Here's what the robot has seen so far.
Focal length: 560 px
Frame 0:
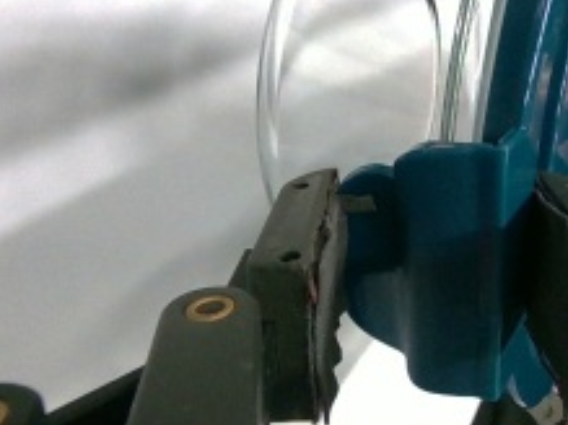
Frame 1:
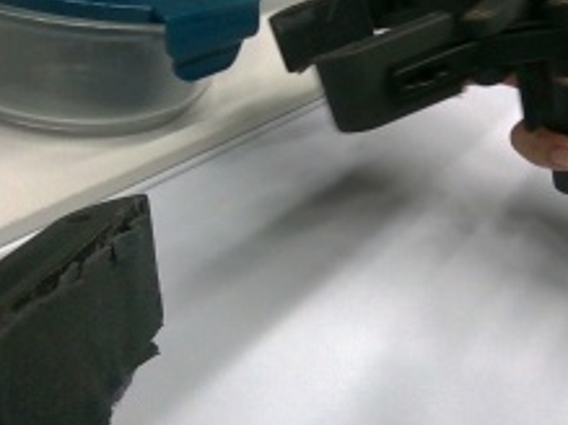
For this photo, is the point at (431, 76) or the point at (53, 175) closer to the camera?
the point at (431, 76)
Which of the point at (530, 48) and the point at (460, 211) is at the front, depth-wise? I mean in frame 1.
the point at (530, 48)
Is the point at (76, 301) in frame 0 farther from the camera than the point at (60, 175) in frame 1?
no
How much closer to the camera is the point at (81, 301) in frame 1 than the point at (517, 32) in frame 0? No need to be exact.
1 in
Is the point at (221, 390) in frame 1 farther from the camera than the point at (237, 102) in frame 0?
no
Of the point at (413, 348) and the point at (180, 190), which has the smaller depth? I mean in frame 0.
the point at (413, 348)
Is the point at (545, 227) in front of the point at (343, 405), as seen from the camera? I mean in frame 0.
yes
